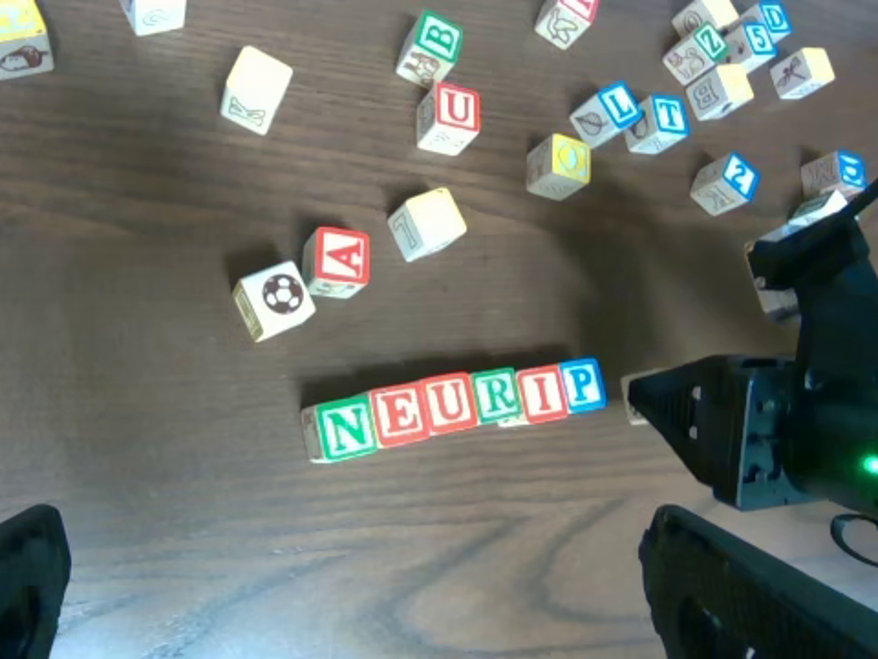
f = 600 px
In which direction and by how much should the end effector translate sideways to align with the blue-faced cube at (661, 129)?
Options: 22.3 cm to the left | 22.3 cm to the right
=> 22.3 cm to the right
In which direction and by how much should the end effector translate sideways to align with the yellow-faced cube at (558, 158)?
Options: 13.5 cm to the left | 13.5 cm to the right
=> 13.5 cm to the right
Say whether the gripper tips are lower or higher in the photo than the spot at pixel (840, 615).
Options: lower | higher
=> higher
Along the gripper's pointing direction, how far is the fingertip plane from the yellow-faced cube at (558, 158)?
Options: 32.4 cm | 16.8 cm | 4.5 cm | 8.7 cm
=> 32.4 cm
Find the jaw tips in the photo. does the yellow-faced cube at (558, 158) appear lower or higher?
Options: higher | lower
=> higher
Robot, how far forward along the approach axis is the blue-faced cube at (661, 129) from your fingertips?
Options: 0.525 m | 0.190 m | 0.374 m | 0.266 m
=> 0.374 m
